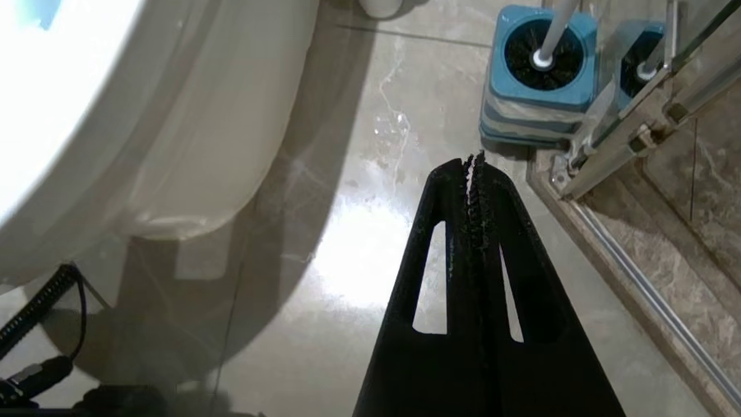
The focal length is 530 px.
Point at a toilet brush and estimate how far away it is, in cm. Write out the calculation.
Pixel: (541, 62)
Edge pixels: (500, 13), (595, 30)
Span in the image = √((595 − 500)² + (30 − 13)²) = 97 px
Physical span ≈ 9.5 cm
Distance = focal length × physical span ÷ span in the image = 530 × 9.5 ÷ 97 = 51.9 cm
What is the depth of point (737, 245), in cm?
63.5
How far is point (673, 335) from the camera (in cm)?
59.4
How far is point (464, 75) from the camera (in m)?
0.708
